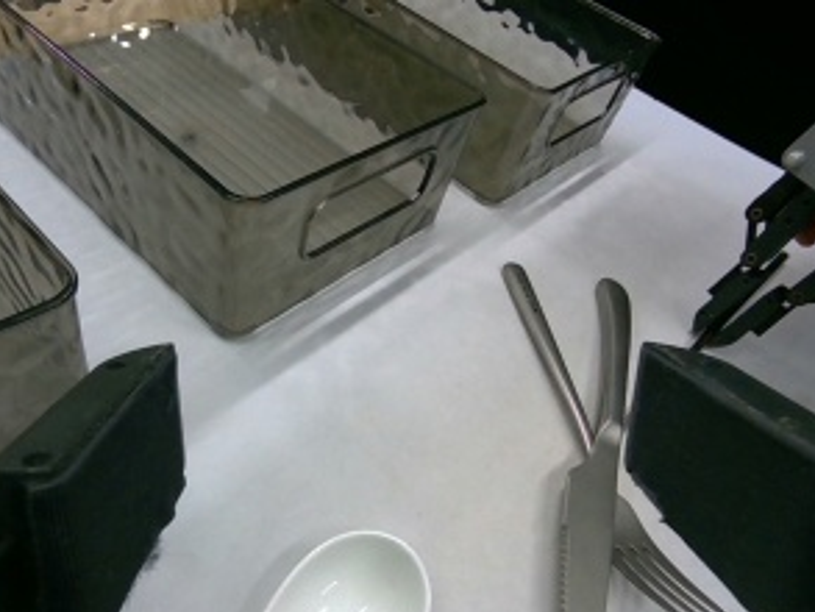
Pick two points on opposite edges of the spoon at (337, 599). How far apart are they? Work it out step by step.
Real size ~ 5.0 cm
Edges: (273, 599), (429, 599)
Size in pixels = 429 - 273 = 156 px
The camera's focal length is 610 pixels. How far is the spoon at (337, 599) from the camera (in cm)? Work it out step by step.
Distance from the camera = focal length * real size / size in pixels = 610 * 5.0 / 156 = 19.6 cm
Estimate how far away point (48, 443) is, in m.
0.068
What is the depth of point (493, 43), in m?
0.466
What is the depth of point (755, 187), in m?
0.449
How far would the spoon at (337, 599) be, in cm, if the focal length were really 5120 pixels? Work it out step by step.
Distance from the camera = focal length * real size / size in pixels = 5120 * 5.0 / 156 = 164.1 cm
